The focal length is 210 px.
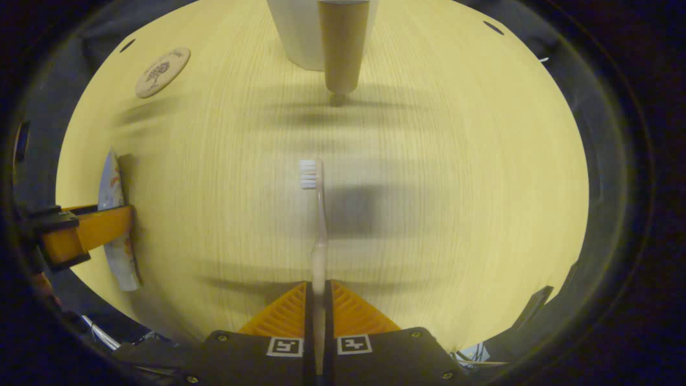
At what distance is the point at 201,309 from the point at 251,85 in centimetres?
23.9

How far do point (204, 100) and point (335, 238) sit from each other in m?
0.177

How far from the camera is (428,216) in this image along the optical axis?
0.147m

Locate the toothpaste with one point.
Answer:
(122, 261)

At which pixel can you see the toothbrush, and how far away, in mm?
(319, 223), 142 mm

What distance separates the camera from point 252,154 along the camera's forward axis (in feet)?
0.463

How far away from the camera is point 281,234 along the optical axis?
0.460 ft

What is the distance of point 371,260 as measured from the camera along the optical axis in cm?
14.3

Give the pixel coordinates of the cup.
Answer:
[303, 17]

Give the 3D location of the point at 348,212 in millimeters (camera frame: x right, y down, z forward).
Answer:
(4, 15, 144)

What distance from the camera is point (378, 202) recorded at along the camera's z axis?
0.477 feet

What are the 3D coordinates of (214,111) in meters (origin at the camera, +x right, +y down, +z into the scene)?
(-0.107, -0.080, 0.140)

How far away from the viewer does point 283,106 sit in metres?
0.144

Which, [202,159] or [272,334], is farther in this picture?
[202,159]

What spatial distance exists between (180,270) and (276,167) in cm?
14.0

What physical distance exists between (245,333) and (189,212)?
11.9 cm

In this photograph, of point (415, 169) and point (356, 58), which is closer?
point (356, 58)

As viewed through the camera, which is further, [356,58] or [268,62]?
[268,62]

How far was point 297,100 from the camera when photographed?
0.145m

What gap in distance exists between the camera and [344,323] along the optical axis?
3.45 inches
